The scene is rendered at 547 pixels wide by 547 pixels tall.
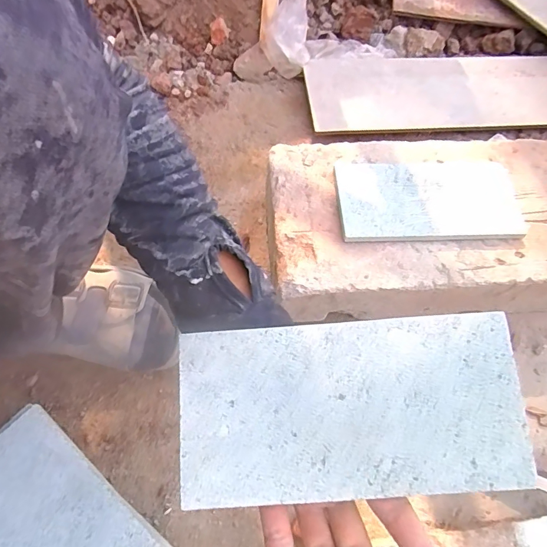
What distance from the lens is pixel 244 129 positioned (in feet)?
2.164

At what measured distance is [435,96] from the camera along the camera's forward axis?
2.234 feet

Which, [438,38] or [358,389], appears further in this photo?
[438,38]

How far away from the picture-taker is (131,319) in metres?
0.443

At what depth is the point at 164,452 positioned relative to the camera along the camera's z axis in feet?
1.410

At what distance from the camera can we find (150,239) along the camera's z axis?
0.286 metres

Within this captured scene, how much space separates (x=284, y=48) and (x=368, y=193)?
14.35 inches

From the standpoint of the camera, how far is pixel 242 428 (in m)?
0.241

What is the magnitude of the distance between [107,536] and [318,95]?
0.624 m

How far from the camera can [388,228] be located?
0.442m

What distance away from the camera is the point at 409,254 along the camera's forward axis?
442mm

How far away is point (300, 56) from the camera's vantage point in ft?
2.257

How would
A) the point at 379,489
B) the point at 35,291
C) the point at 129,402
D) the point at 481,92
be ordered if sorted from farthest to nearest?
the point at 481,92
the point at 129,402
the point at 379,489
the point at 35,291

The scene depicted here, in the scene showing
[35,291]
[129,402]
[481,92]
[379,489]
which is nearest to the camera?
[35,291]

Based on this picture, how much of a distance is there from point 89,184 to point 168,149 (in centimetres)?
16.8

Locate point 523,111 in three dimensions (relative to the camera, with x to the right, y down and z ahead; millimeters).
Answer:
(408, -264, 676)

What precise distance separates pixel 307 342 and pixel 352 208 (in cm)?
23.7

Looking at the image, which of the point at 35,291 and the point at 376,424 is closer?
the point at 35,291

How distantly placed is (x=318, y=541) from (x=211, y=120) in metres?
0.604

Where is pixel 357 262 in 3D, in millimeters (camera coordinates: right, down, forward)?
(88, -11, 432)

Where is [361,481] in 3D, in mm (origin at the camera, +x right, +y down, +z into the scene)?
(49, 117, 233)

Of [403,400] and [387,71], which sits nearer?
[403,400]

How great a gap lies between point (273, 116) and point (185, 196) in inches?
17.35
